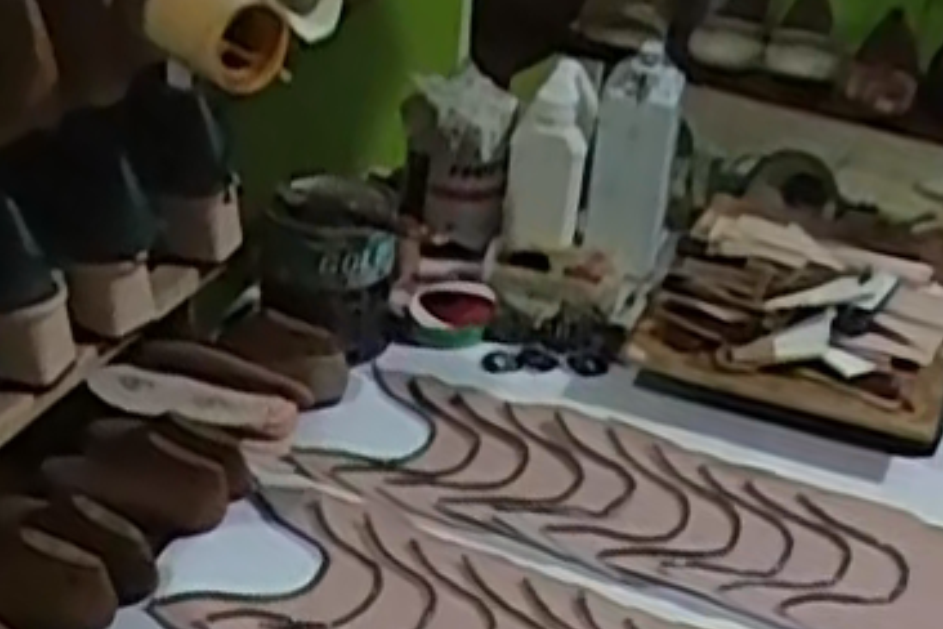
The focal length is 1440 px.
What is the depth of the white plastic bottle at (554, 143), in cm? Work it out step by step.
Opposite edges: (564, 57), (531, 251)
Actual size ≈ 18.4 cm
Apparent size = √((564 − 531)² + (251 − 57)²) = 197 px
Depth = focal length × actual size / apparent size = 1440 × 18.4 / 197 = 134.5 cm
